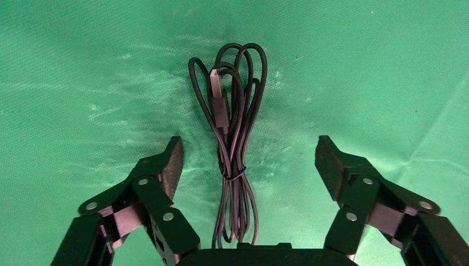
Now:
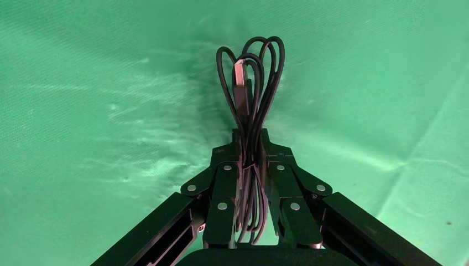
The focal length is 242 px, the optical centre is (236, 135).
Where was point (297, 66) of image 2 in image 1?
[294, 62]
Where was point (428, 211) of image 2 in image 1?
hidden
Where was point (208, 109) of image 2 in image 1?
[197, 109]
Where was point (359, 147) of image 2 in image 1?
[359, 147]
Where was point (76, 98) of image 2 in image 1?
[51, 97]
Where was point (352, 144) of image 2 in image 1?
[352, 144]
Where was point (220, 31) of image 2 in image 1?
[210, 24]
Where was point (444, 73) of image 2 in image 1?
[450, 69]
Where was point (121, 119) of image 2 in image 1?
[103, 120]
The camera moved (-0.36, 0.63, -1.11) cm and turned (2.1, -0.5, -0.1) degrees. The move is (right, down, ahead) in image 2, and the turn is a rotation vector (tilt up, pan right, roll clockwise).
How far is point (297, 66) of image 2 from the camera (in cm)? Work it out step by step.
Same point in image 1: (294, 62)
Lens distortion: small
Corrected for the turn = (294, 62) rotated by (-2.1, 0.5, 0.1) degrees = (296, 72)
Parallax in y = 72 - 66 = 6 px, too small to triangulate
Depth by eye: about 16.0 cm
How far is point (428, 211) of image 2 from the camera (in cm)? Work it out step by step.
Same point in image 1: hidden, so can't triangulate
Depth by eye: about 23.2 cm
